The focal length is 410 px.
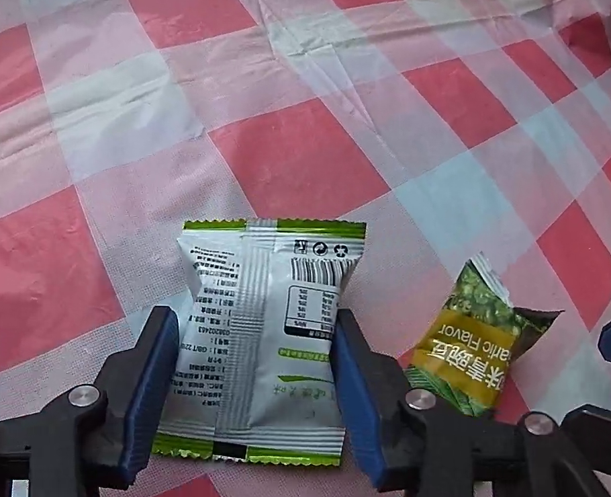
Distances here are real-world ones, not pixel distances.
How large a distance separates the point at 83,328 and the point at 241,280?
0.06 metres

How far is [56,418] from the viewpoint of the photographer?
0.215 ft

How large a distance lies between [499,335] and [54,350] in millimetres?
141

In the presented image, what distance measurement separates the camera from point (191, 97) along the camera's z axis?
161mm

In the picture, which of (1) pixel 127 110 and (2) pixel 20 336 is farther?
(1) pixel 127 110

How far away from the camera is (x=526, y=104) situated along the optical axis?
0.22 meters

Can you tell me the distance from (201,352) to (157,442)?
0.03m

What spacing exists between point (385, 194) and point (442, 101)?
0.250ft

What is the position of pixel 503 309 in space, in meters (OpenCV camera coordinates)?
(0.065, 0.021, 0.123)

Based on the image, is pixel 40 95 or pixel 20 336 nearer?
pixel 20 336

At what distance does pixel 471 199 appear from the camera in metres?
0.18

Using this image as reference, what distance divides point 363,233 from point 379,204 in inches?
1.55

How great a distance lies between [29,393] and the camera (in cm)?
10.2

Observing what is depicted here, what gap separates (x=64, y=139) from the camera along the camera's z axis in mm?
140

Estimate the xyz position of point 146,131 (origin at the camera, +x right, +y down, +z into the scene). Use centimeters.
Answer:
(-6.2, -4.6, 15.0)

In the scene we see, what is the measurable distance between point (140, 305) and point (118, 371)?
40mm

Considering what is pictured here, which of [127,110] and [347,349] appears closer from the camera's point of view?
[347,349]

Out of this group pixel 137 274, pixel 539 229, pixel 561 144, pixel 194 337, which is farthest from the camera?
pixel 561 144

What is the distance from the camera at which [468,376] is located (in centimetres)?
11.9

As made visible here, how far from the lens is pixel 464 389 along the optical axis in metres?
0.12

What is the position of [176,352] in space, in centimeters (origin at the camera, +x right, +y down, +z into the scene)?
(-3.6, 3.0, 11.0)

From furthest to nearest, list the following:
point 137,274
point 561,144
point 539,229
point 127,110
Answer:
point 561,144
point 539,229
point 127,110
point 137,274

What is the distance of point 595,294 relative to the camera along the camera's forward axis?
17.5 centimetres
